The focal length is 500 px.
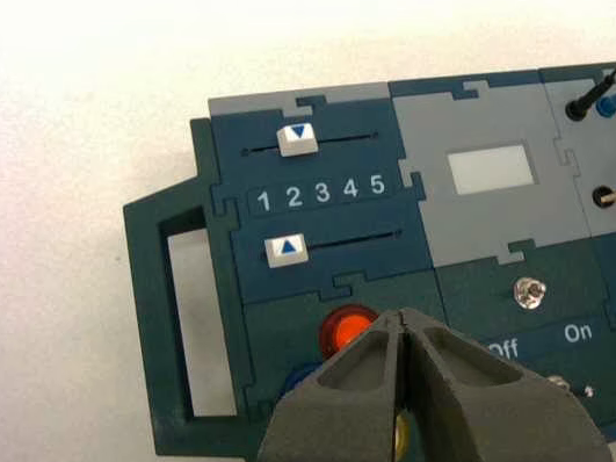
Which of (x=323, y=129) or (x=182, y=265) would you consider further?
(x=182, y=265)

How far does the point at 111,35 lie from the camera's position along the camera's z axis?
0.371 metres

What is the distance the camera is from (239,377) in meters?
0.237

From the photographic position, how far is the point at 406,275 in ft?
0.842

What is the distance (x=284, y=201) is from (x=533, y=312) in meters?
0.145

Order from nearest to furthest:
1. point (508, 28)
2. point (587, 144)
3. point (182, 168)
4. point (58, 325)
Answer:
point (587, 144)
point (58, 325)
point (182, 168)
point (508, 28)

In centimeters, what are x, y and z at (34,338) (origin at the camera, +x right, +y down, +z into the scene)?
(-16.1, 6.4, 31.6)

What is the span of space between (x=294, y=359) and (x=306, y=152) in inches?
4.13

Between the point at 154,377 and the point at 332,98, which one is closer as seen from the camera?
the point at 154,377

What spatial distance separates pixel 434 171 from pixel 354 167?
0.149 ft

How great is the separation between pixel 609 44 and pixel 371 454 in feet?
1.555

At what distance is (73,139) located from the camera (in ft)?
1.146

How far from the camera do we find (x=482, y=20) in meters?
0.408

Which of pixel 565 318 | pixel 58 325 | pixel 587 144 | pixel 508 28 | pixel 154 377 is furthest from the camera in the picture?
pixel 508 28

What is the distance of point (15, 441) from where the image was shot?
0.301 meters

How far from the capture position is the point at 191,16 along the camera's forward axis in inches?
15.02

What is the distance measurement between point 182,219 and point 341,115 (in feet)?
0.330

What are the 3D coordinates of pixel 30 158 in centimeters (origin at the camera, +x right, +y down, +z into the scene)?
(-17.5, -4.6, 34.3)

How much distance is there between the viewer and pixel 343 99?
0.915 feet

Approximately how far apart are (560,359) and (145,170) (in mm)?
281

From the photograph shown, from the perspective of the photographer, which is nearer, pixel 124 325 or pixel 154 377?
pixel 154 377

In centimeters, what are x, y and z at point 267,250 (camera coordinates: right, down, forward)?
(-1.9, 0.9, 24.6)

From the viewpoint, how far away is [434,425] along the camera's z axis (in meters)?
0.104
